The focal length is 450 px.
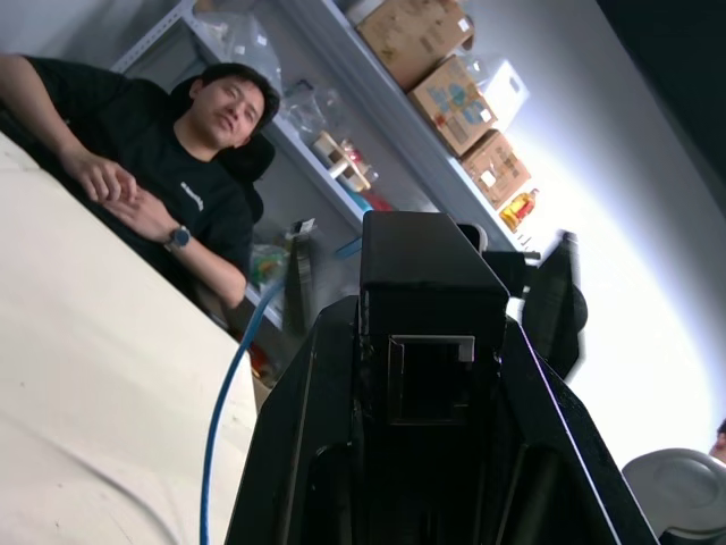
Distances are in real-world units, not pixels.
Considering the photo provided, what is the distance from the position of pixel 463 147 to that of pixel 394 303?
1.529 meters

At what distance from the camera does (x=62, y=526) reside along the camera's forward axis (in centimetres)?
24.4

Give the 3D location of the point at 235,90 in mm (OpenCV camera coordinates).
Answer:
(-292, -422, 1018)

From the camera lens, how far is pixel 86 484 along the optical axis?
280 millimetres

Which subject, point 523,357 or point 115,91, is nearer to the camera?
point 523,357

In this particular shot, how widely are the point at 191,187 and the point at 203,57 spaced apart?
1.588 ft

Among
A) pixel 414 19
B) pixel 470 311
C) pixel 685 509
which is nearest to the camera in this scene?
pixel 470 311

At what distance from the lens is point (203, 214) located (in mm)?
1053

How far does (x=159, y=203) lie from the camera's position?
3.037ft

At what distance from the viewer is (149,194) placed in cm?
90.9

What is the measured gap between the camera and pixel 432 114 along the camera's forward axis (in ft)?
4.738

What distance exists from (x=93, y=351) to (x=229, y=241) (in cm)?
71.7

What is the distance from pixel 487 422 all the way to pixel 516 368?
0.010m

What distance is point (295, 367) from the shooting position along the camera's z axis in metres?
0.074

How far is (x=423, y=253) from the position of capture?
82 millimetres

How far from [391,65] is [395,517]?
149.2cm

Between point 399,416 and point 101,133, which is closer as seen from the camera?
point 399,416

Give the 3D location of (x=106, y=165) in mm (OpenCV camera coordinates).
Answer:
(-490, -209, 845)

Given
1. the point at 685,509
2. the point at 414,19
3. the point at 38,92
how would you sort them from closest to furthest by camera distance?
the point at 685,509 → the point at 38,92 → the point at 414,19

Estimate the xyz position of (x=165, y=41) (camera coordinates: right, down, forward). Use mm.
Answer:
(-545, -643, 1217)

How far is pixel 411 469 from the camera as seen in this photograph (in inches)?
2.85

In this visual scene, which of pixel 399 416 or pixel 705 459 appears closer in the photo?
pixel 399 416

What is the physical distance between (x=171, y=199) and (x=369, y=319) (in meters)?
1.048
